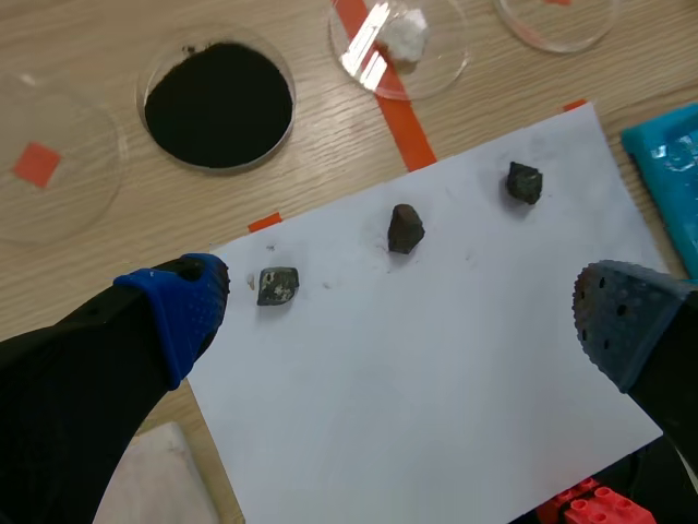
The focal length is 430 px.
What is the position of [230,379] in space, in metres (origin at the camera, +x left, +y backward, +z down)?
(0.067, -0.233, 0.060)

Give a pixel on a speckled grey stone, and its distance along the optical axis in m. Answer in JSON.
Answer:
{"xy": [277, 285], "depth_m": 0.220}

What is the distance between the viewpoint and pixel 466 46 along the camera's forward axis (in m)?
0.28

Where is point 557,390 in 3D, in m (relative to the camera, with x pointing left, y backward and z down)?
(-0.124, -0.258, 0.073)

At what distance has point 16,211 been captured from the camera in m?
0.23

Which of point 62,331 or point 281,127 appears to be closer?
point 62,331

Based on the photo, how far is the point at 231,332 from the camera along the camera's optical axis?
9.27 inches

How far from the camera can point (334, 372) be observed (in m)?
0.24

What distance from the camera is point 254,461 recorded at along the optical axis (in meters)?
0.23

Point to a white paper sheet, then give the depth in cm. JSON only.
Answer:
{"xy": [436, 383], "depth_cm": 24.9}

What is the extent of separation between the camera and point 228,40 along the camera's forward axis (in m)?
0.25

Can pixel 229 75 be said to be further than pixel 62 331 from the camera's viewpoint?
Yes

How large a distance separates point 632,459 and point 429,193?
0.20m

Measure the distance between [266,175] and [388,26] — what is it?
0.12 meters

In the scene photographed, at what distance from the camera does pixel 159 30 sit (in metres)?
0.25

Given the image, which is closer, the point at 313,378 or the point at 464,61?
the point at 313,378

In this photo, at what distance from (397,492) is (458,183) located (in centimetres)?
18.4

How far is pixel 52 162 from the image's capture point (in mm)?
232

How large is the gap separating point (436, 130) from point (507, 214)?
0.07m
